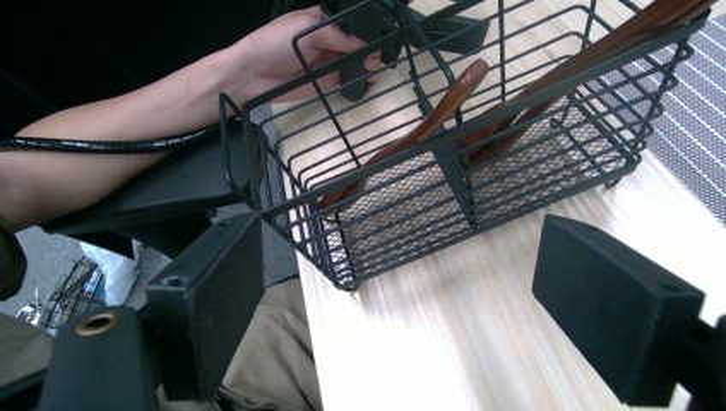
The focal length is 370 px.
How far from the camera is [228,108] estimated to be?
12.89 inches

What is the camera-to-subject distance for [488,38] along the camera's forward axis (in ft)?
1.162

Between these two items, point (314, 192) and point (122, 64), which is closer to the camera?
point (314, 192)

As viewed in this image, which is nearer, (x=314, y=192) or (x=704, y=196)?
(x=314, y=192)

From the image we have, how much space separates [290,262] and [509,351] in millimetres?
995

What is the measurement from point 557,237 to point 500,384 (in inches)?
6.43

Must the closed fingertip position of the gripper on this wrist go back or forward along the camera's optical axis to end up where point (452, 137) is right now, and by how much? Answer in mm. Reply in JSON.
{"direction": "forward", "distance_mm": 42}

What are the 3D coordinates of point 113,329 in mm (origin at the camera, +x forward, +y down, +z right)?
(58, 19, -39)

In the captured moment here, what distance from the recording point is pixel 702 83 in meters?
0.264

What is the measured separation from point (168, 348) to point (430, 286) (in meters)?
0.212

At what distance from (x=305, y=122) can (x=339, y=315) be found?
20.1 cm

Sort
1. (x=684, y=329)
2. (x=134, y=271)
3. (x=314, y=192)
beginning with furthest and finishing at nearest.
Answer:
1. (x=134, y=271)
2. (x=314, y=192)
3. (x=684, y=329)

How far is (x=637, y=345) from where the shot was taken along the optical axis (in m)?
0.066

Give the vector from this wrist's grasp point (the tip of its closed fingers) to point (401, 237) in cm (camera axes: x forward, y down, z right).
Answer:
(14.9, 1.3, 1.9)

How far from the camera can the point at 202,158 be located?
0.339m

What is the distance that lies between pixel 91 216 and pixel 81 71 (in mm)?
987

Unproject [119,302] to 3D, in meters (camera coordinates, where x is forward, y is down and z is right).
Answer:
(1.225, 0.318, -0.805)

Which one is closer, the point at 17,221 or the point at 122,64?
the point at 17,221

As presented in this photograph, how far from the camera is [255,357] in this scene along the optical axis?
0.363 metres

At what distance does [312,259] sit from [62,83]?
1.201m

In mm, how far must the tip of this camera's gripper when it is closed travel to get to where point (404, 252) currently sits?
138

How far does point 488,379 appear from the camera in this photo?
22.0cm

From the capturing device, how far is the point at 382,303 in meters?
0.264

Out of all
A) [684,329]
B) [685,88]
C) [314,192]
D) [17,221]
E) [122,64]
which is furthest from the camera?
[122,64]

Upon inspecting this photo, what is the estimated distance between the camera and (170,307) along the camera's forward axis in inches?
2.48

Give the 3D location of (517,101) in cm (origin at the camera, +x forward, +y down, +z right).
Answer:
(15.0, -4.3, 6.4)

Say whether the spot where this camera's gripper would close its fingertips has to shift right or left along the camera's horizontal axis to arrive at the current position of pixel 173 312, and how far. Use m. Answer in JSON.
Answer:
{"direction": "left", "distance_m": 0.041}
